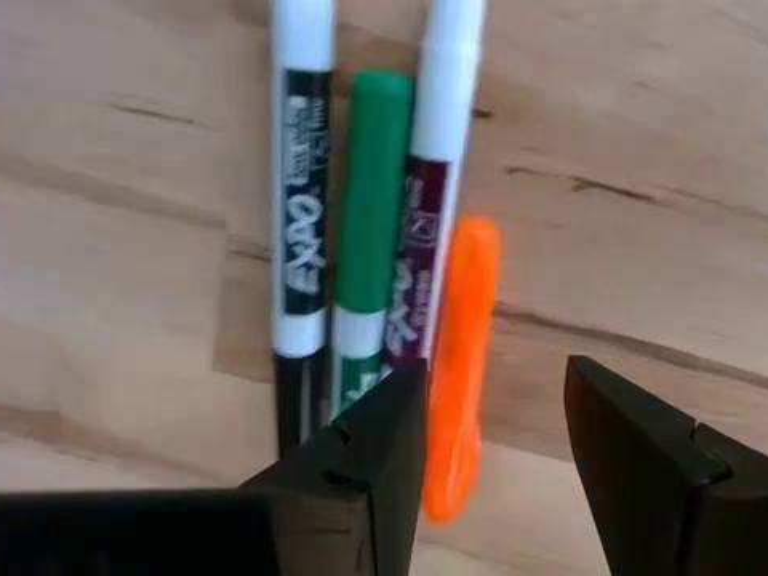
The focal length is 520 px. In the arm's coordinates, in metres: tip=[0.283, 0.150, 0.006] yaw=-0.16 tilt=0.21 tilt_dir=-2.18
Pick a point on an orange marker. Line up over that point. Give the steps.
Orange marker: pixel (472, 266)
Going straight down, the gripper lands at: (503, 340)
Gap right in the image ≈ -0.007 m
Gap up in the image ≈ 0.020 m
Image right, in the arm's axes = (cos(yaw), sin(yaw)) = (cos(-0.16), sin(-0.16)) = (0.987, -0.159)
Image up, in the arm's axes = (-sin(yaw), cos(yaw)) = (0.159, 0.987)
Move = gap right × image right + gap up × image up = -0.007 × (0.987, -0.159) + 0.020 × (0.159, 0.987) = (-0.004, 0.021) m
Target = tip + move = (0.283, 0.150) + (-0.004, 0.021) = (0.279, 0.171) m
Distance to move = √((-0.004)² + 0.021²) = 0.021 m
Lined up before the move (within 0.02 m)? 0.021 ≥ 0.02, so no
